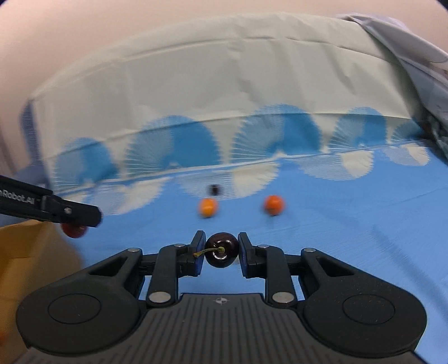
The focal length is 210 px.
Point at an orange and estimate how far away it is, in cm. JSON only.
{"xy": [274, 205], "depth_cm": 38.6}
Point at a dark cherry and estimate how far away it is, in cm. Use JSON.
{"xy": [217, 259], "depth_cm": 12.1}
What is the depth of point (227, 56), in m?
0.469
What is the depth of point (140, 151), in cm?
54.3
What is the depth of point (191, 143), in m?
0.548
